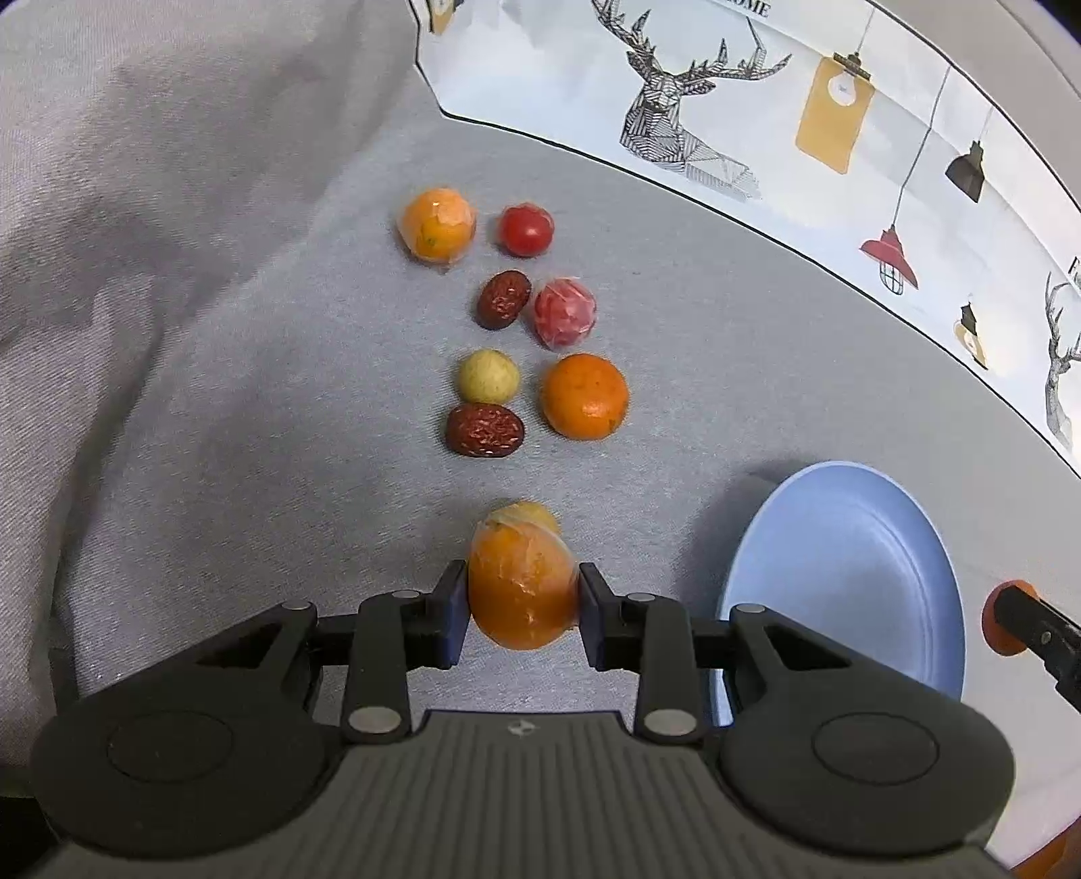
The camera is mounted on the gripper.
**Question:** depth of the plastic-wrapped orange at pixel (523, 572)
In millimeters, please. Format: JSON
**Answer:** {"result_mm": 131}

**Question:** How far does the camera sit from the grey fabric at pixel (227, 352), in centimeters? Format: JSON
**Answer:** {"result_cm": 19.9}

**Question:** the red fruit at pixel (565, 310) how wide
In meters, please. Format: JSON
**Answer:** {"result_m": 0.031}

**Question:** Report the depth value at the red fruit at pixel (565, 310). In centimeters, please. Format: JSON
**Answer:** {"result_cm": 22.2}

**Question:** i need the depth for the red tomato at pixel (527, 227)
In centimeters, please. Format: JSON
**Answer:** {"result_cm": 24.3}

